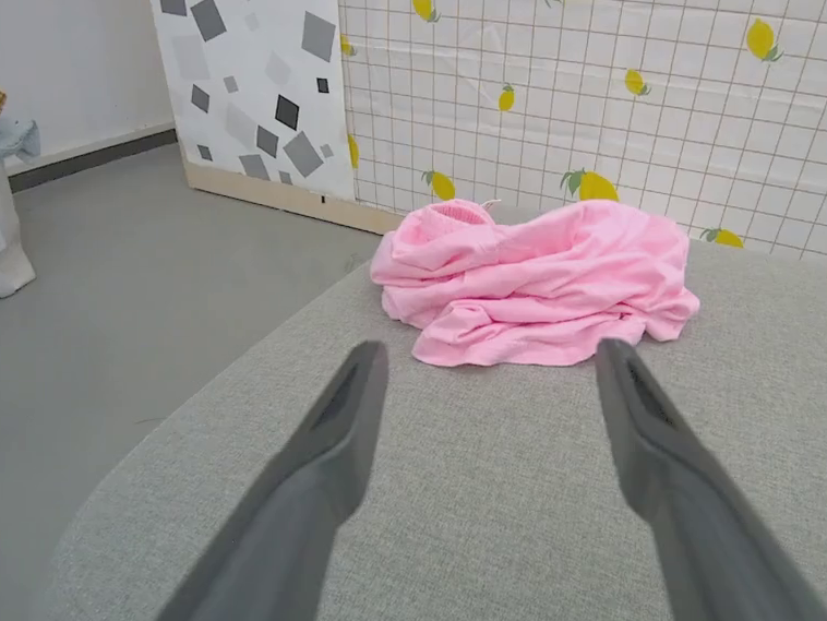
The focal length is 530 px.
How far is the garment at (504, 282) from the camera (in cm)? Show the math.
True span ≈ 20.6 cm
Edge pixels: (374, 282), (683, 282)
Span in the image = 683 - 374 = 309 px
Depth = focal length × true span / span in the image = 530 × 20.6 / 309 = 35.3 cm
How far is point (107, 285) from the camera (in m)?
1.088
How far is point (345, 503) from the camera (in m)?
0.086
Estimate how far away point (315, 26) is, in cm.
105.8
